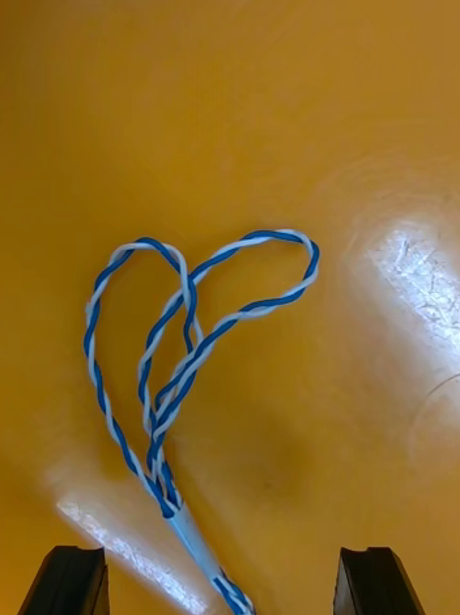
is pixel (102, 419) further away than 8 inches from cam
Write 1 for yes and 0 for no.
0
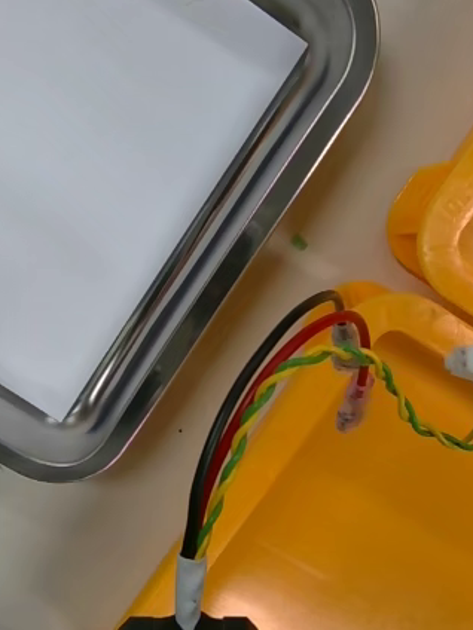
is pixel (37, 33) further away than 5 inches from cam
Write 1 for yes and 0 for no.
1
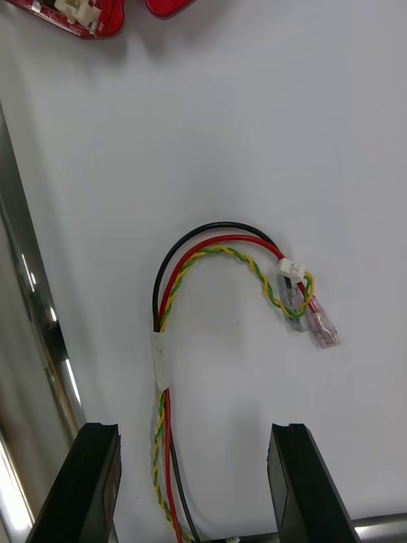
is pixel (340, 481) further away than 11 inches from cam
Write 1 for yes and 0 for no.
0
